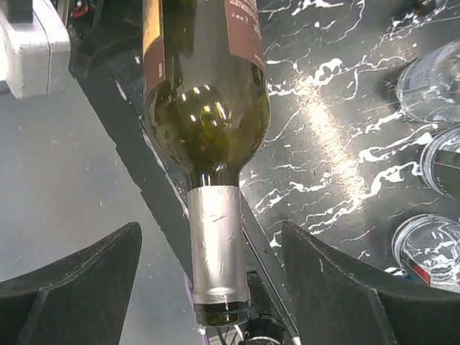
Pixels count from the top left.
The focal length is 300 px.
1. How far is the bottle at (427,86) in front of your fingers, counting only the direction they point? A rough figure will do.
21 centimetres
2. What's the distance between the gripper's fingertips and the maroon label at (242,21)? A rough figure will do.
11 centimetres
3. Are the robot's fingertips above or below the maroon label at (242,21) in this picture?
below
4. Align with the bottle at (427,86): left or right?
right
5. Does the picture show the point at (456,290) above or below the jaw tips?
below
